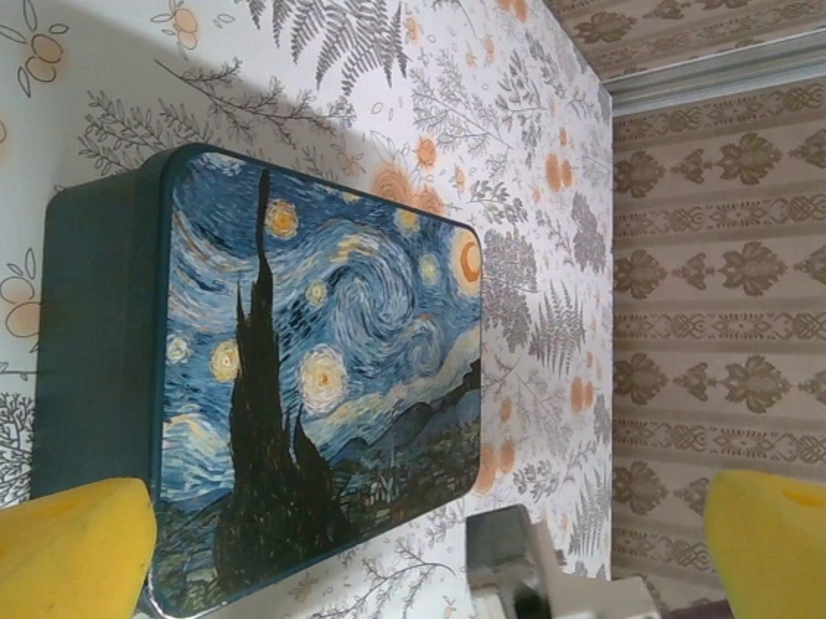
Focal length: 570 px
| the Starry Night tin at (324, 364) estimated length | 180 mm. |
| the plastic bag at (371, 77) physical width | No plastic bag visible. |
